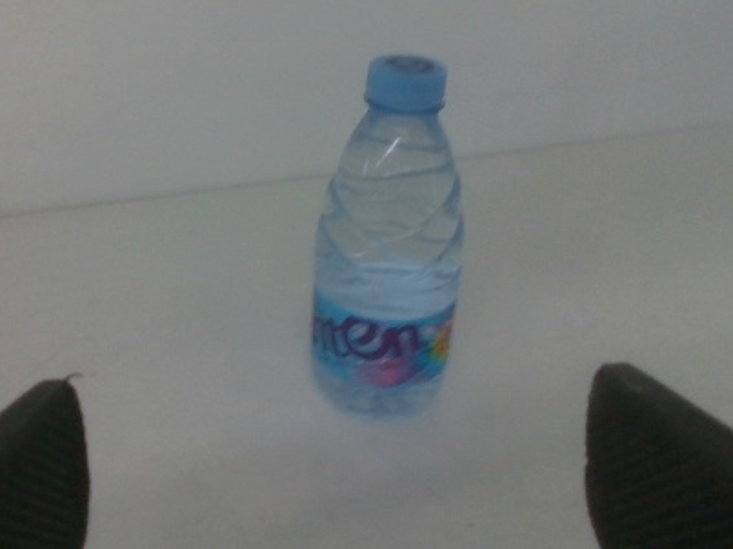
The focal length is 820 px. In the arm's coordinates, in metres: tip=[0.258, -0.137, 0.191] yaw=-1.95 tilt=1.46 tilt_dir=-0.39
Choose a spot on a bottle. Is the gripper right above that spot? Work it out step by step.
Bottle: at (390, 231)
Where the gripper would land: below the image
Error right in the image ~ 0.037 m
Error up in the image ~ 0.197 m
Image right, in the arm's axes = (cos(yaw), sin(yaw)) = (cos(-1.95), sin(-1.95)) = (-0.370, -0.929)
Image up, in the arm's axes = (-sin(yaw), cos(yaw)) = (0.929, -0.370)
Move = error right * image right + error up * image up = 0.037 * (-0.370, -0.929) + 0.197 * (0.929, -0.370) = (0.169, -0.107) m
Goal = tip + move = (0.258, -0.137) + (0.169, -0.107) = (0.427, -0.244) m
Length of the move = sqrt(0.169**2 + (-0.107)**2) = 0.200 m
Lined up (within 0.02 m)? 0.200 >= 0.02, so no
